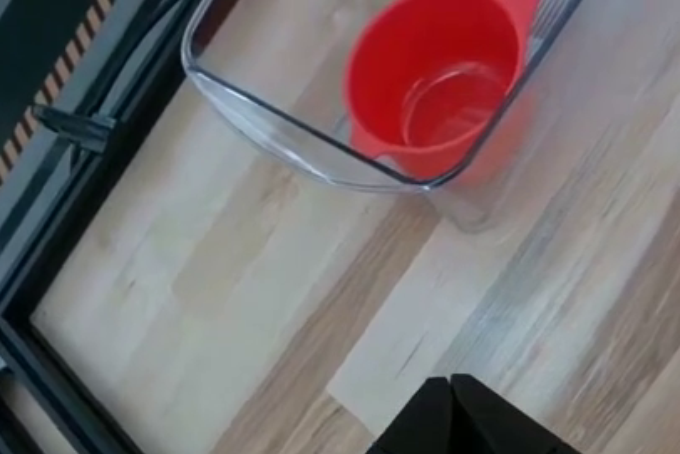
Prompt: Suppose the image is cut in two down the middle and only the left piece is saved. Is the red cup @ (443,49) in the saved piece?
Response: no

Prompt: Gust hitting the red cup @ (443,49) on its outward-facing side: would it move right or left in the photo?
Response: left

